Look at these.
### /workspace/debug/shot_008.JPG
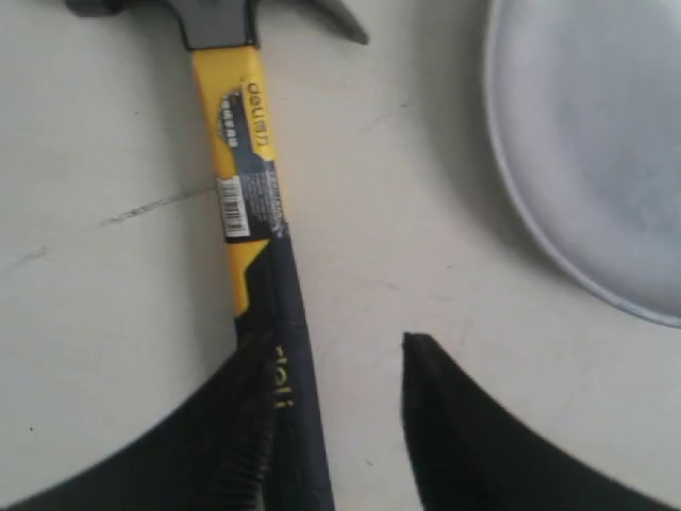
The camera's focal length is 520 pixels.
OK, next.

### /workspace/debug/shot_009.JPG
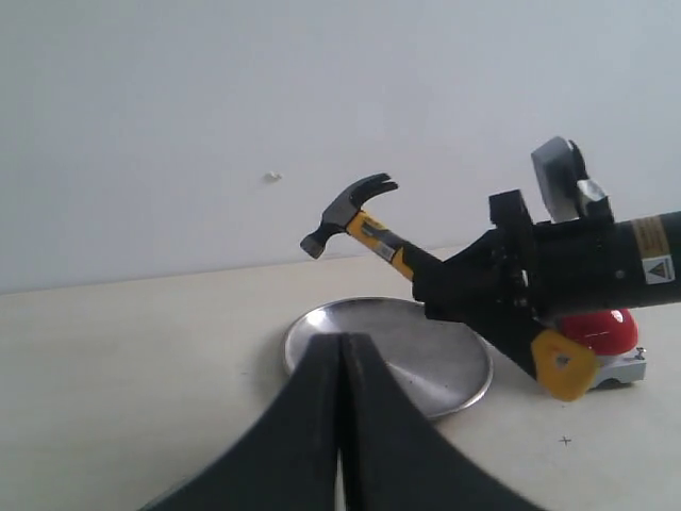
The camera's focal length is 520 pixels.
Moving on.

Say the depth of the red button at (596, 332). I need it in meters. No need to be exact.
The distance from the camera to the red button at (596, 332) comes out to 0.47 meters.

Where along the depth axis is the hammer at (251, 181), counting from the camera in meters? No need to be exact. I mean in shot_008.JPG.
The camera is separated from the hammer at (251, 181) by 0.20 meters.

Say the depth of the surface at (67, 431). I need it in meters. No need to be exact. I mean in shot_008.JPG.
From the lens, the surface at (67, 431) is about 0.24 meters away.

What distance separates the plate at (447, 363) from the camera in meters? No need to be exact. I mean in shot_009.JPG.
The camera is separated from the plate at (447, 363) by 0.50 meters.

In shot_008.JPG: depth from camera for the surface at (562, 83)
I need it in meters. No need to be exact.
The scene depth at the surface at (562, 83) is 0.21 meters.

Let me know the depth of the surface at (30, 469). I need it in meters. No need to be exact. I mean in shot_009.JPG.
Along the camera's viewing axis, the surface at (30, 469) is 0.38 meters out.

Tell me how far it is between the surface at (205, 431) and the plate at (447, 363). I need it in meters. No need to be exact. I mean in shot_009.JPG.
distance from the surface at (205, 431) to the plate at (447, 363) is roughly 0.23 meters

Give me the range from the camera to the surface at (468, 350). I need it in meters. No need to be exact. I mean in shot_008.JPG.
Judging by eye, the surface at (468, 350) is 0.23 meters from the camera.

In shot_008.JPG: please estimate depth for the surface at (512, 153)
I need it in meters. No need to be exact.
The surface at (512, 153) appears at a camera distance of 0.21 meters.

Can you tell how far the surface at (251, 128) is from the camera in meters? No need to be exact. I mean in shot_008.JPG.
The surface at (251, 128) is at a depth of 0.19 meters.

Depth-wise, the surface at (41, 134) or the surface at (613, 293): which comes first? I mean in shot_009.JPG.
Depth-wise, of the surface at (41, 134) and the surface at (613, 293), the nearer is the surface at (613, 293).

